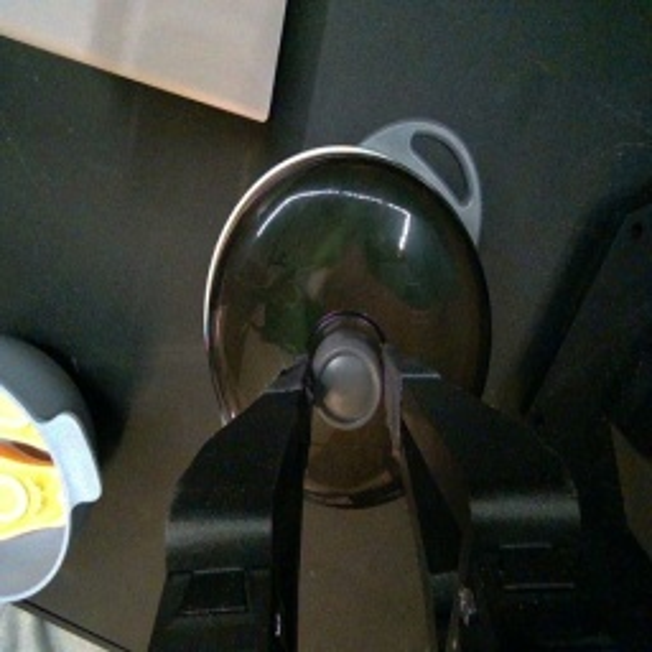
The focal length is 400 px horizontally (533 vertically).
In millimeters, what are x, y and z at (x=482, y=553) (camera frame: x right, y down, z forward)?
(28, 31, 71)

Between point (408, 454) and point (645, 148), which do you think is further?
point (645, 148)

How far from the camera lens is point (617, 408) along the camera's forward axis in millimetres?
194

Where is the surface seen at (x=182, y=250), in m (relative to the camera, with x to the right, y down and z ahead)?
(-0.086, -0.034, 0.239)

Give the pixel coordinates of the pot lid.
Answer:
(319, 268)

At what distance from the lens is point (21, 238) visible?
0.25 m

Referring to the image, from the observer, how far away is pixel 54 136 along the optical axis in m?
0.23

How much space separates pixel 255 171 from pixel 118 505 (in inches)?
8.31

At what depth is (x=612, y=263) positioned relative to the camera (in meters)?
0.20

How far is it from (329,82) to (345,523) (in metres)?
0.21

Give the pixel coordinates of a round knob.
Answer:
[347,383]

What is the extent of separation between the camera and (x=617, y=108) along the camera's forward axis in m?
0.19

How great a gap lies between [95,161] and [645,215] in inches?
11.51

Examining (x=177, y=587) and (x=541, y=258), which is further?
(x=541, y=258)

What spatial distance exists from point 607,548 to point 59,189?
380 millimetres

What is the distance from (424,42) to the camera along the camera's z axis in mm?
196

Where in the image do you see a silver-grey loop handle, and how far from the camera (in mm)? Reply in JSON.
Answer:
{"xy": [421, 159], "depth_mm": 209}

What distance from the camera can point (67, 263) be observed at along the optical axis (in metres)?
0.25

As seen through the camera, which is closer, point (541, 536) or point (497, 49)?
point (541, 536)

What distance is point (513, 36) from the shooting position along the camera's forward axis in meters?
0.19
